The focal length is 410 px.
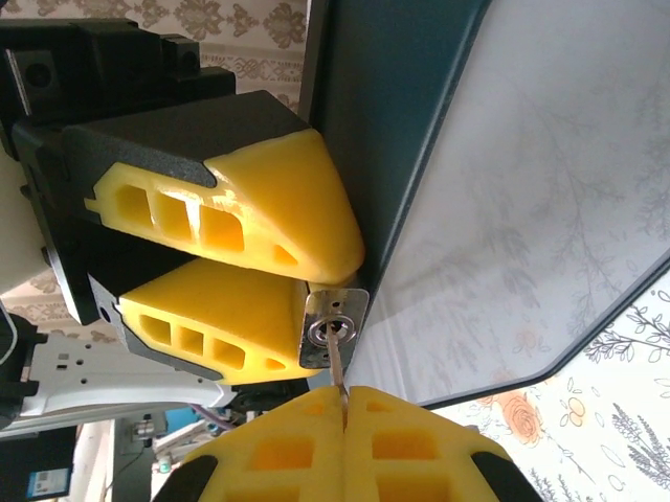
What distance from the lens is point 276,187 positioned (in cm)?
9.1

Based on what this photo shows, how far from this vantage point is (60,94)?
0.357 feet

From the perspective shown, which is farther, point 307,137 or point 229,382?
point 229,382

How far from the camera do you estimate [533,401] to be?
21.9 centimetres

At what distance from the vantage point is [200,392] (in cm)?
44.1

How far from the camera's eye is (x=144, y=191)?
101 millimetres

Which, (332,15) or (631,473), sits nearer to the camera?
(332,15)

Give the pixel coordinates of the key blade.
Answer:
[338, 368]

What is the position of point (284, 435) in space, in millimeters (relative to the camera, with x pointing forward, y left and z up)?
(70, 9, -32)

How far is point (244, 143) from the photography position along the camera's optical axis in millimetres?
95

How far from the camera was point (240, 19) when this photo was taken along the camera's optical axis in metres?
0.652

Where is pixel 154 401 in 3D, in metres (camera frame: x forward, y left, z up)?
(0.434, 0.197, -0.161)

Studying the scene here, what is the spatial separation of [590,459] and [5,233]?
0.816ft

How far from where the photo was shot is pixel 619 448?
0.173 meters

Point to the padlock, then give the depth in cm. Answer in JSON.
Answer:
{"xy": [335, 326], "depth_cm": 10.3}

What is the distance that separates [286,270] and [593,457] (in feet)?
0.598

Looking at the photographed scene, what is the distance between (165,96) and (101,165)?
4.5 centimetres

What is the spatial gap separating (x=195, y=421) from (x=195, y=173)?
142.6 centimetres

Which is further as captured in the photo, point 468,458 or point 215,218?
point 215,218
